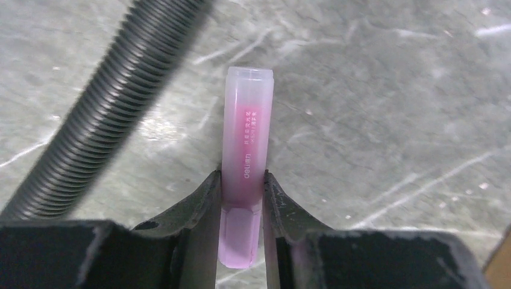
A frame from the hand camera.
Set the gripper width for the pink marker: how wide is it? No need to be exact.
Approx. 23 mm.
